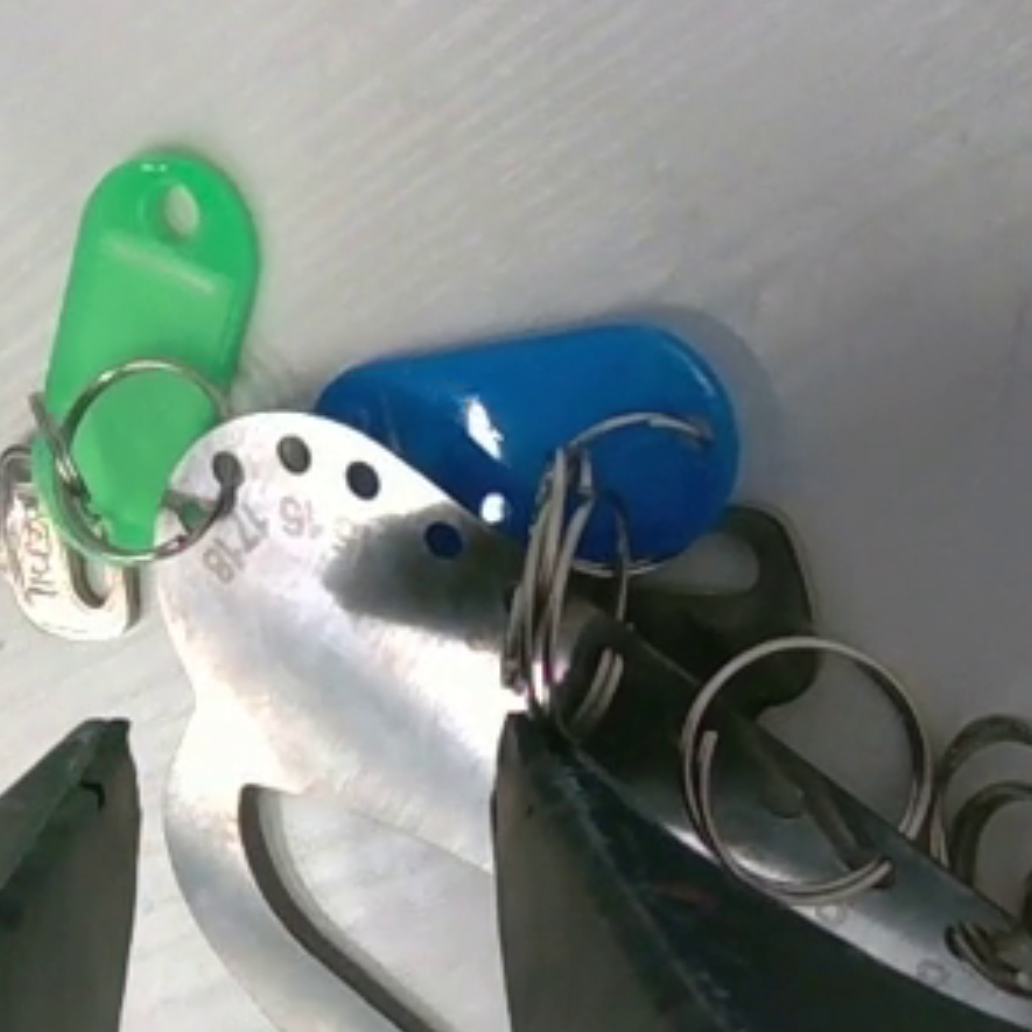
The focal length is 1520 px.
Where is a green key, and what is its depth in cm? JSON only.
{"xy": [166, 264], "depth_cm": 16.6}
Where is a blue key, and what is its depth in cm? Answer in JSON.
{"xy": [463, 411], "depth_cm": 14.8}
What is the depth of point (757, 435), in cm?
13.8
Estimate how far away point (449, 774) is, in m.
0.160
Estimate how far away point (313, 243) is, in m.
0.158
